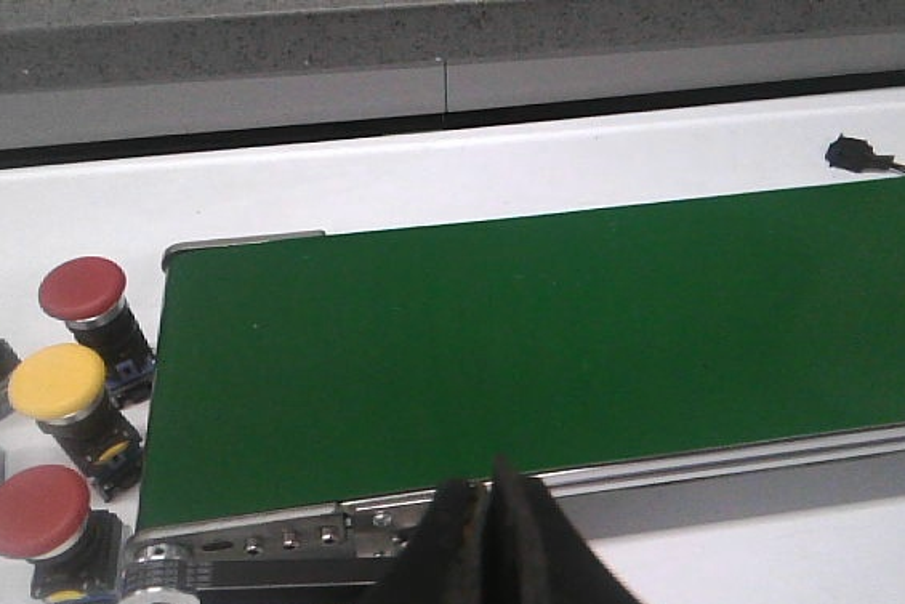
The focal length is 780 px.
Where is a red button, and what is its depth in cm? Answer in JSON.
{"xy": [82, 289], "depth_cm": 36.6}
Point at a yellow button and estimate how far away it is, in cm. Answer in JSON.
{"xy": [60, 382], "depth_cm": 33.3}
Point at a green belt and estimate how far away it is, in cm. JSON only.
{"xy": [551, 343], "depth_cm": 35.8}
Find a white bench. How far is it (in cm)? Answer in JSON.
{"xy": [806, 577], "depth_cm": 36.3}
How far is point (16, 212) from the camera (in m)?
0.502
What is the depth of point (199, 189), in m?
0.518
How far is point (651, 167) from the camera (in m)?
0.542
